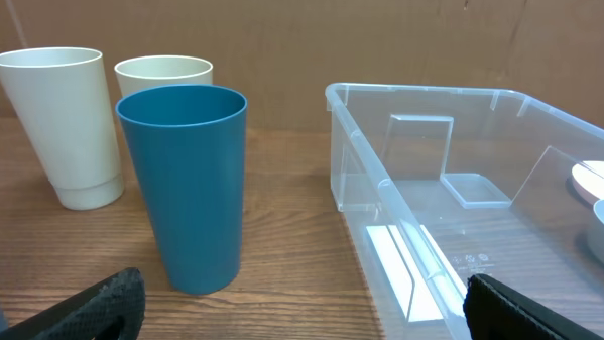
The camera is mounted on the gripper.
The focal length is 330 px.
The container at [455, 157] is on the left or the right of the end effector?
Right.

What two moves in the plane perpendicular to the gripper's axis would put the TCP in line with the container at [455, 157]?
Right by 20.6 centimeters / down by 11.4 centimeters.

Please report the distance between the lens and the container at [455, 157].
Approximately 45.5 centimeters.

